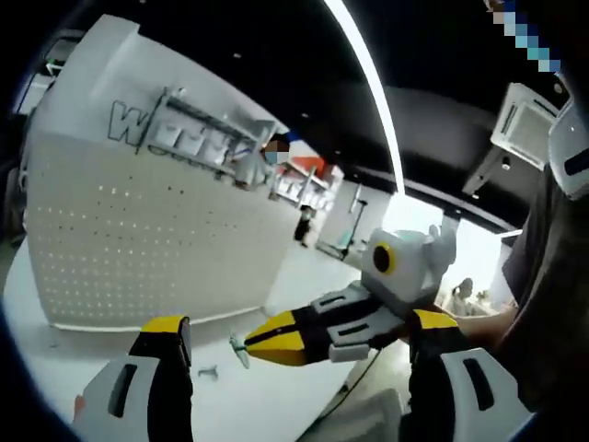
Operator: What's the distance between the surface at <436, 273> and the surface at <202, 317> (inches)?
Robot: 21.1 in.
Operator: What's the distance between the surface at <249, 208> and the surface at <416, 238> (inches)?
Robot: 15.4 in.
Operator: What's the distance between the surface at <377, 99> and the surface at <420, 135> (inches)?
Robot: 50.1 in.
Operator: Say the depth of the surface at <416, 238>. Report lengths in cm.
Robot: 13.3 cm.
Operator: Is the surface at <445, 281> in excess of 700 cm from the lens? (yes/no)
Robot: No.
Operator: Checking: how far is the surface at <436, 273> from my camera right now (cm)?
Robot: 12.6 cm.
